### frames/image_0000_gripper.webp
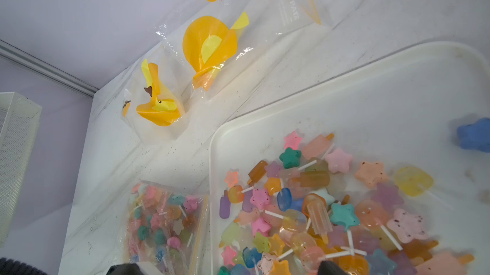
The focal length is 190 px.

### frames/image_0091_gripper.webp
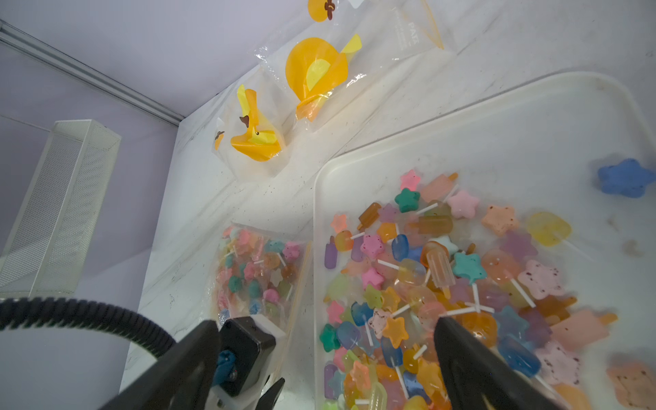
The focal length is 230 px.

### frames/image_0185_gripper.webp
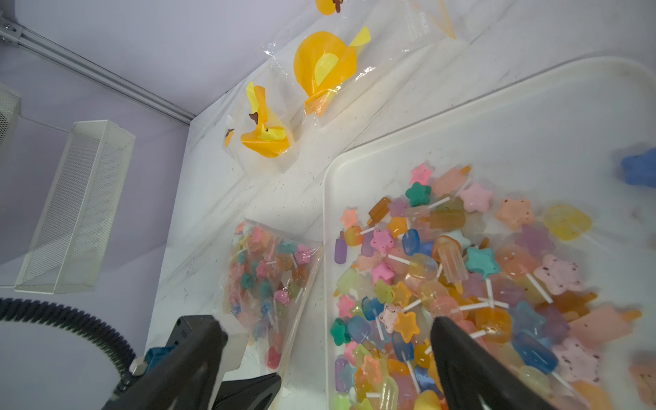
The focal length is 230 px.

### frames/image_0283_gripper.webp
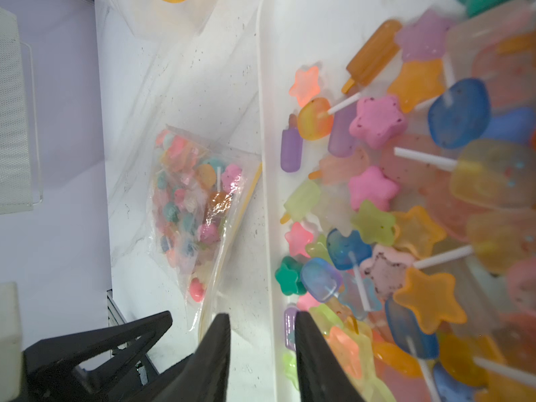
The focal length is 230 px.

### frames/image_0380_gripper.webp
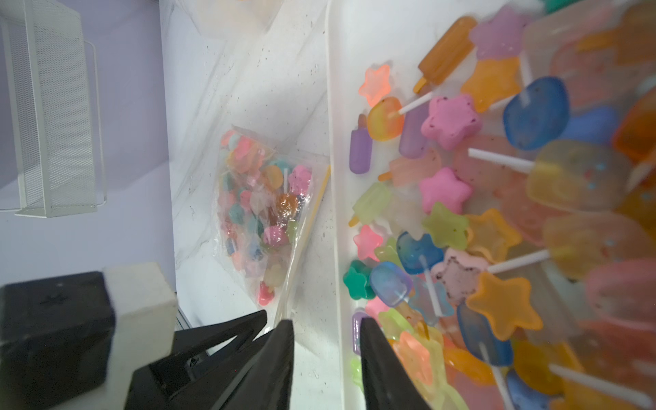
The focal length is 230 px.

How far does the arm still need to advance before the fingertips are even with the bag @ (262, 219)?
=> approximately 13.2 cm
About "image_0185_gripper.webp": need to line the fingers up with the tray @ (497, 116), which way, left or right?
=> right
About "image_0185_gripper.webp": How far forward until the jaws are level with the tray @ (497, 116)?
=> approximately 15.0 cm
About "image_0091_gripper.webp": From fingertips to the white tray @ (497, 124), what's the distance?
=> approximately 21.9 cm
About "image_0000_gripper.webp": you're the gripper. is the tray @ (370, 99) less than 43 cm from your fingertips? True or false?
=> true
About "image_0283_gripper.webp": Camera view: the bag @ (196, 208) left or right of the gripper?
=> left
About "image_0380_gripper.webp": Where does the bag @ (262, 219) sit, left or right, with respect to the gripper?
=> left
